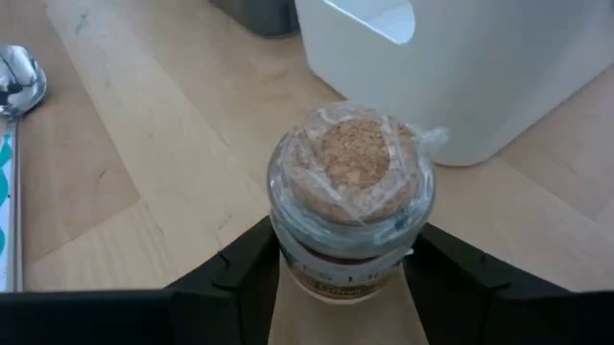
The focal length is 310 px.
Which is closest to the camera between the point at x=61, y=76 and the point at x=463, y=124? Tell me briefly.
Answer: The point at x=463, y=124, I think.
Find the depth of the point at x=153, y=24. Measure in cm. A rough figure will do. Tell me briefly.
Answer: 24 cm.
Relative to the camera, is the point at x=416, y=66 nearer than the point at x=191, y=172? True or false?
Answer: True
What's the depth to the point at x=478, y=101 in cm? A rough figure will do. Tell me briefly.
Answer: 10 cm, roughly.
